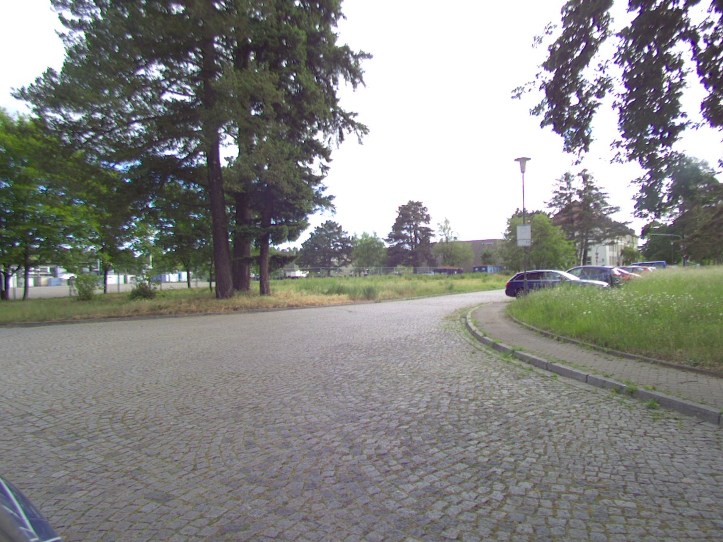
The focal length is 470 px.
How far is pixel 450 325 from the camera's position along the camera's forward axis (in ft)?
47.6

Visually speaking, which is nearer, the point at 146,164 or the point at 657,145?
the point at 657,145

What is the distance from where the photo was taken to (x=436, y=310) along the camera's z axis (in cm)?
2000

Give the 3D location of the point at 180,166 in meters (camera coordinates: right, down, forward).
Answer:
(-7.81, -4.39, 20.70)

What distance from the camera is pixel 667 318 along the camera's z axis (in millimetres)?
10392

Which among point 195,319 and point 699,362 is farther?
point 195,319

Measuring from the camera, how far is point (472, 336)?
1196cm

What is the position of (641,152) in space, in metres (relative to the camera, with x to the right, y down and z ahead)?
(4.10, -1.68, 6.67)

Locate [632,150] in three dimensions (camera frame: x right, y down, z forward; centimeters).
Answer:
(429, -186, 723)

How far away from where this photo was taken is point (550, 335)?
10.3m

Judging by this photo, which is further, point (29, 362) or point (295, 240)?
point (295, 240)

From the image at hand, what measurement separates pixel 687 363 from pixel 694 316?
4.19 meters

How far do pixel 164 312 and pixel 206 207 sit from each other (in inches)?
289

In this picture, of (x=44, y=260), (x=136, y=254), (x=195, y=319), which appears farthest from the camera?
(x=136, y=254)

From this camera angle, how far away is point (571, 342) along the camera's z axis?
9.16 metres

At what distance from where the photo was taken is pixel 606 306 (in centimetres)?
1190

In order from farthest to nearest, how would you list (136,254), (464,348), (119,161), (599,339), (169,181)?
1. (136,254)
2. (169,181)
3. (119,161)
4. (464,348)
5. (599,339)

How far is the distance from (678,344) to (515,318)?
6.43 m

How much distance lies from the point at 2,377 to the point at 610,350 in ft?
32.5

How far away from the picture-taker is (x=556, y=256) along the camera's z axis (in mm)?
73931

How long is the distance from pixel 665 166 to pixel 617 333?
3615mm

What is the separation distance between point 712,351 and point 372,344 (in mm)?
6217

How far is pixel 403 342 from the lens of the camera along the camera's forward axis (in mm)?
10655
